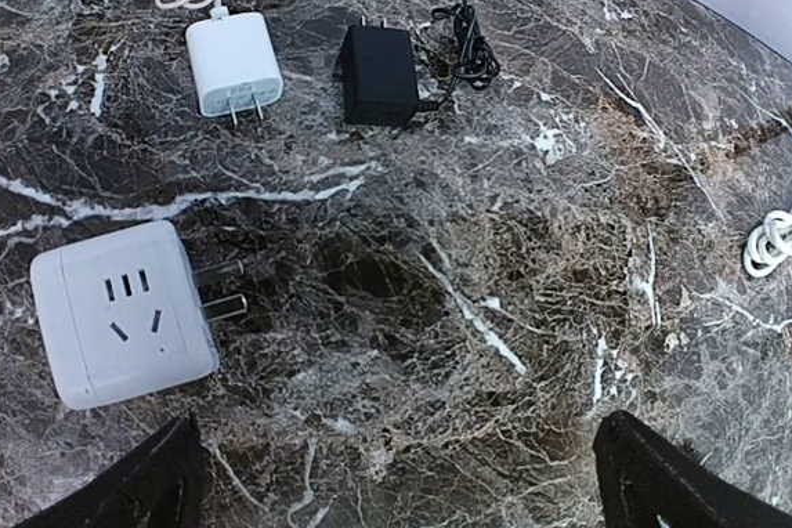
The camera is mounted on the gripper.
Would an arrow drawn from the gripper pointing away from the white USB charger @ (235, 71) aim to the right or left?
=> right
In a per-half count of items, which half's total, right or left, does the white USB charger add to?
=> left
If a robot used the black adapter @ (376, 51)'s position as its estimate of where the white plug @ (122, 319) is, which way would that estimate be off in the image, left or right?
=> right
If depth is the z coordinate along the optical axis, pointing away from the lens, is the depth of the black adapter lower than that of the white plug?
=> no
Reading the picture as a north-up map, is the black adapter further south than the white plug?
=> no
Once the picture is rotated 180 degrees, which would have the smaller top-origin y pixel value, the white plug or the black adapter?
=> the white plug
